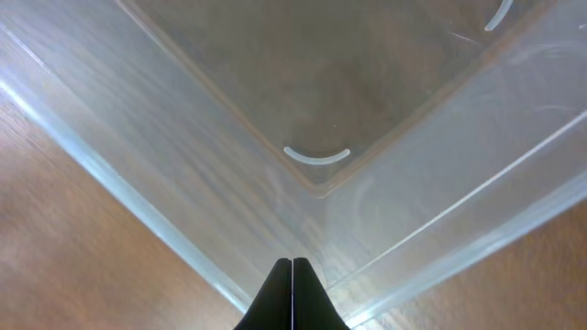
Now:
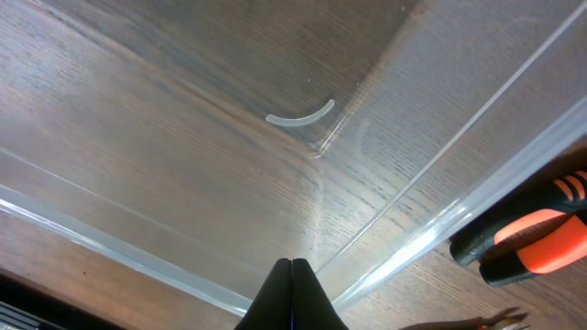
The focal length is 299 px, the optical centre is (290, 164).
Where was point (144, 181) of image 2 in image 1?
[201, 305]
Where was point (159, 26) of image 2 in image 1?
[280, 195]
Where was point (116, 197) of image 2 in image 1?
[163, 312]
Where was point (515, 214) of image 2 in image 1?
out of view
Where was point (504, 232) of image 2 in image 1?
out of view
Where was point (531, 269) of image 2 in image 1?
out of view
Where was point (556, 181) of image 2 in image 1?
out of view
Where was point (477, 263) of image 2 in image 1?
out of view
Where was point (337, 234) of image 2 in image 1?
out of view
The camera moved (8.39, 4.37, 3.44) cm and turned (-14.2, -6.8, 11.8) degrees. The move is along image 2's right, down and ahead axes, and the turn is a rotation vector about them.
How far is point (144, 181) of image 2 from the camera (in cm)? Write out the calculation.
Same point in image 1: (201, 305)
Lens distortion: small
With the camera's turn undone = (201, 305) rotated by (14.2, 6.8, -11.8) degrees = (264, 231)
Shift in x = 264 - 144 = 120 px
Pixels from centre = 264 - 290 = -26 px
Depth = (focal length * move right - pixels from centre * move ahead) / shift = (299 * 8.39 - (-26) * 3.44) / 120 = (2508.61 - (-89.44)) / 120 = 2598.05 / 120 = 21.7 cm
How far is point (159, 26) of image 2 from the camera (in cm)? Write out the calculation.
Same point in image 1: (280, 195)
Lens distortion: small
With the camera's turn undone = (280, 195) rotated by (14.2, 6.8, -11.8) degrees = (314, 119)
Shift in x = 314 - 159 = 155 px
Pixels from centre = 314 - 290 = 24 px
Depth = (focal length * move right - pixels from centre * move ahead) / shift = (299 * 8.39 - 24 * 3.44) / 155 = (2508.61 - 82.56) / 155 = 2426.05 / 155 = 15.7 cm
